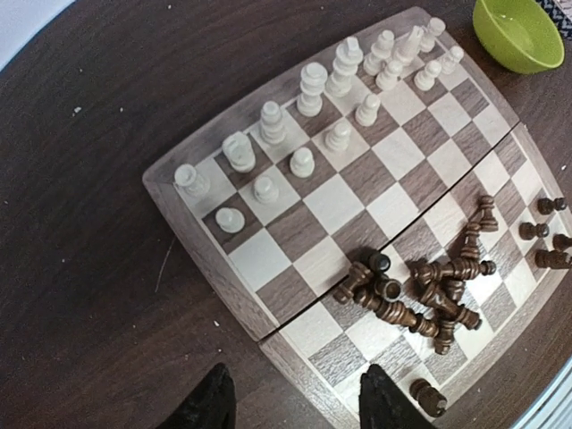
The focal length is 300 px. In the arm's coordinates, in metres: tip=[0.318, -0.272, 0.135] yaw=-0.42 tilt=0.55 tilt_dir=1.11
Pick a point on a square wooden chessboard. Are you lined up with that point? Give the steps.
Square wooden chessboard: at (448, 145)
Spot straight below the gripper: (293, 322)
Error right in the picture: about 0.117 m
Error up in the picture: about 0.126 m
Picture right, in the arm's axes = (cos(yaw), sin(yaw)) = (cos(-0.42), sin(-0.42)) = (0.913, -0.408)
Picture up, in the arm's axes = (-sin(yaw), cos(yaw)) = (0.408, 0.913)
Move = error right * picture right + error up * picture up = 0.117 * (0.913, -0.408) + 0.126 * (0.408, 0.913) = (0.158, 0.067) m
Goal = tip + move = (0.318, -0.272) + (0.158, 0.067) = (0.476, -0.205) m
Length of the move = sqrt(0.158^2 + 0.067^2) = 0.172 m
Lined up (within 0.02 m)? 0.172 >= 0.02, so no
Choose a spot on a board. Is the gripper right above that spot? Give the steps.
Board: at (269, 270)
Spot straight below the gripper: (293, 322)
Error right in the picture: about -0.016 m
Error up in the picture: about 0.034 m
Picture right, in the arm's axes = (cos(yaw), sin(yaw)) = (cos(-0.42), sin(-0.42)) = (0.913, -0.408)
Picture up, in the arm's axes = (-sin(yaw), cos(yaw)) = (0.408, 0.913)
Move = error right * picture right + error up * picture up = -0.016 * (0.913, -0.408) + 0.034 * (0.408, 0.913) = (-0.001, 0.038) m
Goal = tip + move = (0.318, -0.272) + (-0.001, 0.038) = (0.317, -0.234) m
Length of the move = sqrt((-0.001)^2 + 0.038^2) = 0.038 m
Lined up (within 0.02 m)? 0.038 >= 0.02, so no
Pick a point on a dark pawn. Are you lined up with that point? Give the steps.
Dark pawn: at (529, 231)
Spot straight below the gripper: (293, 322)
Error right in the picture: about 0.189 m
Error up in the picture: about 0.059 m
Picture right, in the arm's axes = (cos(yaw), sin(yaw)) = (cos(-0.42), sin(-0.42)) = (0.913, -0.408)
Picture up, in the arm's axes = (-sin(yaw), cos(yaw)) = (0.408, 0.913)
Move = error right * picture right + error up * picture up = 0.189 * (0.913, -0.408) + 0.059 * (0.408, 0.913) = (0.197, -0.023) m
Goal = tip + move = (0.318, -0.272) + (0.197, -0.023) = (0.515, -0.295) m
Length of the move = sqrt(0.197^2 + (-0.023)^2) = 0.198 m
Lined up (within 0.02 m)? 0.198 >= 0.02, so no
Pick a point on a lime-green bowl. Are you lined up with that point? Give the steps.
Lime-green bowl: at (515, 30)
Spot straight below the gripper: (293, 322)
Error right in the picture: about 0.249 m
Error up in the picture: about 0.288 m
Picture right, in the arm's axes = (cos(yaw), sin(yaw)) = (cos(-0.42), sin(-0.42)) = (0.913, -0.408)
Picture up, in the arm's axes = (-sin(yaw), cos(yaw)) = (0.408, 0.913)
Move = error right * picture right + error up * picture up = 0.249 * (0.913, -0.408) + 0.288 * (0.408, 0.913) = (0.345, 0.161) m
Goal = tip + move = (0.318, -0.272) + (0.345, 0.161) = (0.663, -0.111) m
Length of the move = sqrt(0.345^2 + 0.161^2) = 0.381 m
Lined up (within 0.02 m)? 0.381 >= 0.02, so no
